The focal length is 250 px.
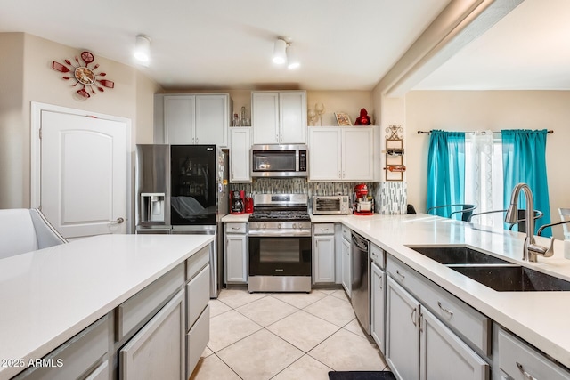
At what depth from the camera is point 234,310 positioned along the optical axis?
2619 millimetres

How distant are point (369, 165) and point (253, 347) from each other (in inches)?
99.6

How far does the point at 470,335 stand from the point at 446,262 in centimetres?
84

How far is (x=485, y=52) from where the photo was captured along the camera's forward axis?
2.64 m

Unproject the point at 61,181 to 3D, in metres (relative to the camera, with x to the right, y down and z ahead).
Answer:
(-2.19, -0.09, 2.48)

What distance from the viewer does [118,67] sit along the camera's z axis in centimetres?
282

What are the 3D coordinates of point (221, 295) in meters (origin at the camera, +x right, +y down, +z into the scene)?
(-0.75, 1.24, 2.97)

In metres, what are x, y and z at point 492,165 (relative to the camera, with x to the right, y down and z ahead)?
(2.97, -0.36, 3.61)

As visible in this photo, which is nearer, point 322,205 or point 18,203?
point 18,203

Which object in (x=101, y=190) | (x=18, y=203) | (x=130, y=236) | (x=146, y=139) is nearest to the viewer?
(x=130, y=236)

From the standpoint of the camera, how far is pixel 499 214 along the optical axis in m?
3.60

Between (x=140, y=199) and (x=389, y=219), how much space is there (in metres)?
2.82

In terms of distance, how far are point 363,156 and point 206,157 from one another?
2.03 metres

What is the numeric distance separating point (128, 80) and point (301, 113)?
208 cm

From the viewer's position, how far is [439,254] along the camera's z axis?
1.66 m

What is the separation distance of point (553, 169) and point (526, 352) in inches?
174

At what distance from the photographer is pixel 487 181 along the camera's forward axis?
3.57m

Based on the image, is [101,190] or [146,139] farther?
[146,139]

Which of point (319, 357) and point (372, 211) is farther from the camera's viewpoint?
point (372, 211)

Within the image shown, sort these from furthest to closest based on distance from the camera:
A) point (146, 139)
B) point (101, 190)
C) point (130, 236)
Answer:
1. point (146, 139)
2. point (101, 190)
3. point (130, 236)

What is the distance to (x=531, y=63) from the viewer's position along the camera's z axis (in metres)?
2.88

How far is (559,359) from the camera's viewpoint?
1.97 ft

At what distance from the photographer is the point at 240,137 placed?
3.37 metres
